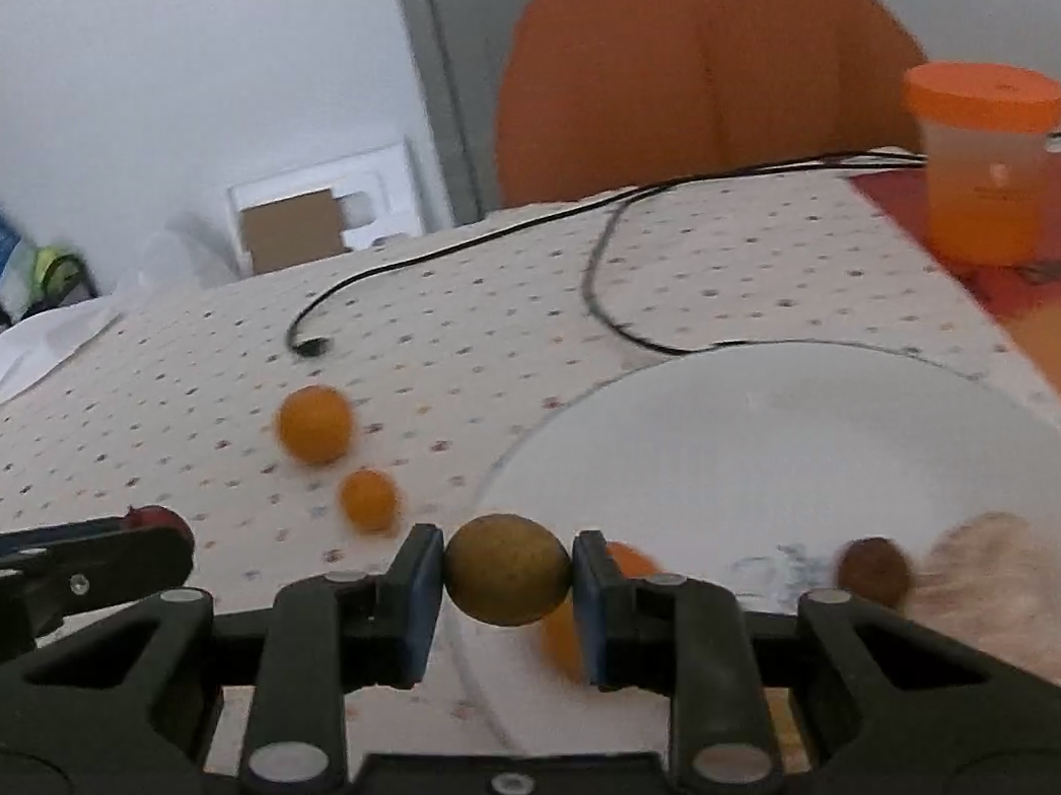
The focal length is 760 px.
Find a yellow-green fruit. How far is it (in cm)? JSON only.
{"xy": [505, 562], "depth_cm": 12.6}
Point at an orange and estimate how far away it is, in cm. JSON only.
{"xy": [314, 420], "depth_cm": 33.8}
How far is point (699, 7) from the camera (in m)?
0.723
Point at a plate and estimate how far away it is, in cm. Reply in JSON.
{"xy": [743, 461], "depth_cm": 27.7}
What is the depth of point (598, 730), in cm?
19.6
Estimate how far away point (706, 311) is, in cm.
39.8
